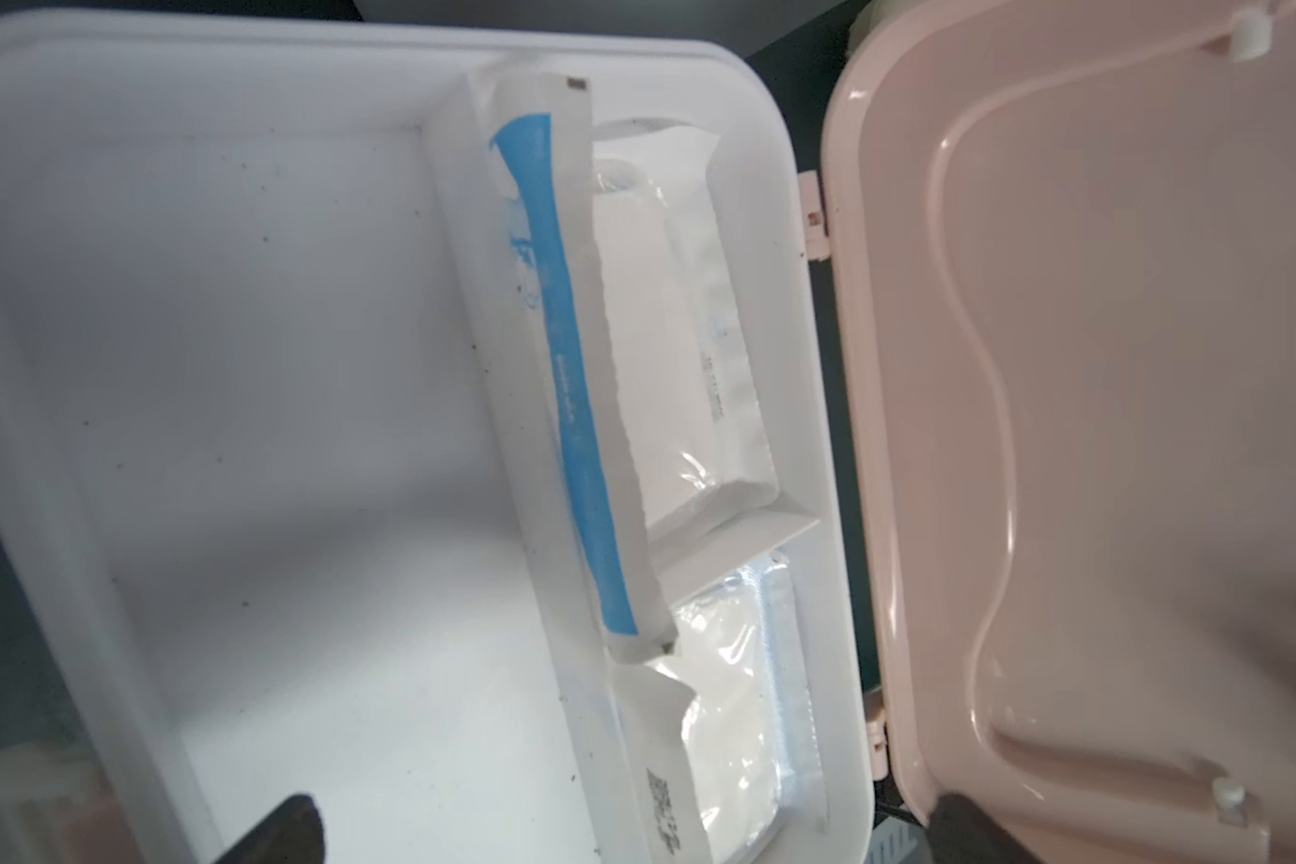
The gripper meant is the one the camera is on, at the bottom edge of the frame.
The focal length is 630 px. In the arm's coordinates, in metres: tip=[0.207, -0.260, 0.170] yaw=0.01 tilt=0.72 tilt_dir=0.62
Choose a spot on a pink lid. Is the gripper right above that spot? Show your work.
Pink lid: at (1187, 250)
Where the gripper would land: (487, 723)
Offset right in the image ~ 0.155 m
Offset up in the image ~ 0.099 m
Image right, in the arm's axes = (cos(yaw), sin(yaw)) = (cos(0.01), sin(0.01)) = (1.000, 0.010)
Image up, in the arm's axes = (-sin(yaw), cos(yaw)) = (-0.010, 1.000)
Move = offset right * image right + offset up * image up = 0.155 * (1.000, 0.010) + 0.099 * (-0.010, 1.000) = (0.154, 0.101) m
Target = tip + move = (0.207, -0.260) + (0.154, 0.101) = (0.361, -0.159) m
Distance to move = sqrt(0.154**2 + 0.101**2) = 0.184 m
Lined up (within 0.02 m)? 0.184 >= 0.02, so no
